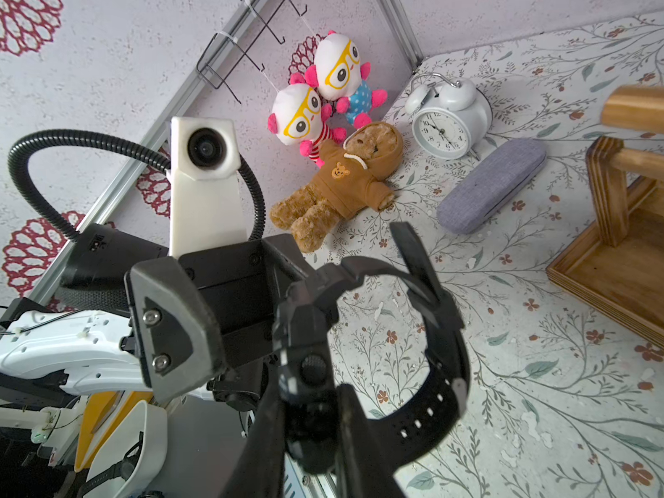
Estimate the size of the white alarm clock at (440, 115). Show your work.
Real span ≈ 13.0 cm
Edge pixels: (405, 109), (490, 125)
Apparent span = sqrt((490 - 405)^2 + (125 - 109)^2) = 86 px
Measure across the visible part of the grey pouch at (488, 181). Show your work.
Real span ≈ 6.4 cm
Edge pixels: (475, 167), (508, 201)
Apparent span = sqrt((508 - 475)^2 + (201 - 167)^2) = 47 px
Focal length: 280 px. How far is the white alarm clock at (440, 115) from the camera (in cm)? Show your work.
Distance from the camera = focal length * real span / apparent span = 280 * 13.0 / 86 = 42.3 cm
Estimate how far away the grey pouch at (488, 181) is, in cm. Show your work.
Distance from the camera = focal length * real span / apparent span = 280 * 6.4 / 47 = 38.1 cm
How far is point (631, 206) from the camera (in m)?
0.304
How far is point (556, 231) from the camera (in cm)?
34.5
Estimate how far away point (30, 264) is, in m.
0.531
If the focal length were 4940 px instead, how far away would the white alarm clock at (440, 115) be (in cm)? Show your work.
Distance from the camera = focal length * real span / apparent span = 4940 * 13.0 / 86 = 746.7 cm
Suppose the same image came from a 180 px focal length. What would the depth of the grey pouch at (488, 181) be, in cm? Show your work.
Distance from the camera = focal length * real span / apparent span = 180 * 6.4 / 47 = 24.5 cm
